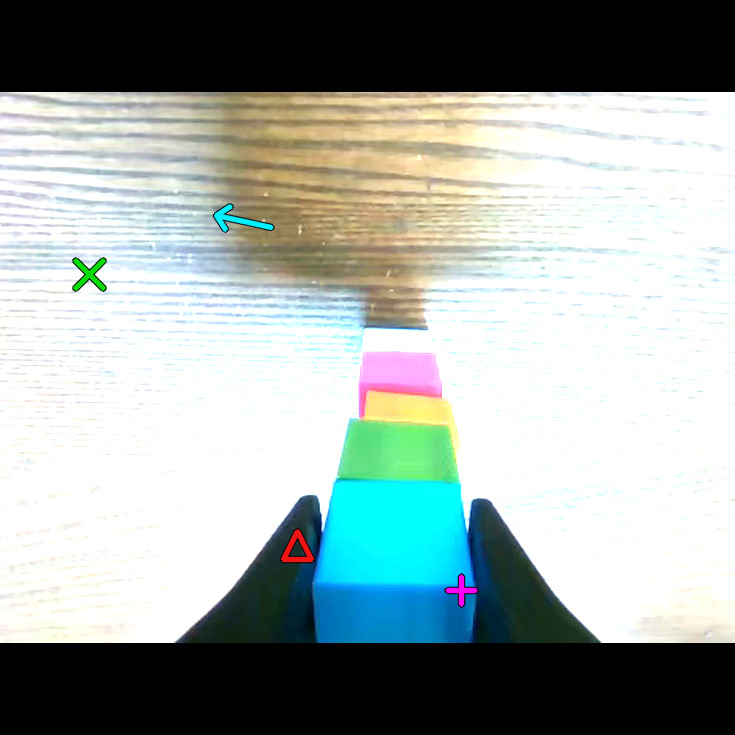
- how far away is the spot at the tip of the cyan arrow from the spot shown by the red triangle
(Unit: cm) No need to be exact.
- Close to 14 centimeters.
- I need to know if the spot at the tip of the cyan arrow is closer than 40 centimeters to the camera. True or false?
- true
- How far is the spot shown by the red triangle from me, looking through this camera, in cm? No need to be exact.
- The spot shown by the red triangle sits about 8 centimeters away.
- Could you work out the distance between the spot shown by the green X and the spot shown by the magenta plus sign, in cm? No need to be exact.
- Approximately 18 centimeters.
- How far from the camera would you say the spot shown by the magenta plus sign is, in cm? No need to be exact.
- Depth: 8 centimeters.
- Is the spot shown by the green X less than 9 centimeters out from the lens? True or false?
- false
